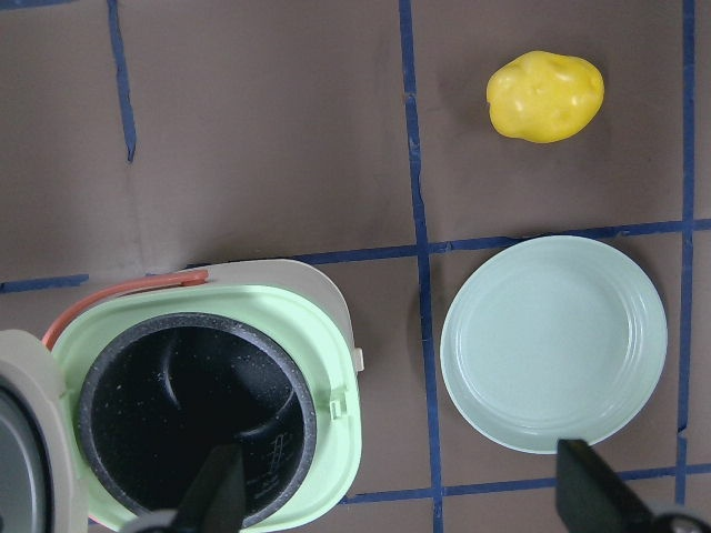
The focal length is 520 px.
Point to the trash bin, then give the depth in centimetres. This photo doesn't show any trash bin.
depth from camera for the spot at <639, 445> 48.1 centimetres
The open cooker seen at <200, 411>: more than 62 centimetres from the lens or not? no
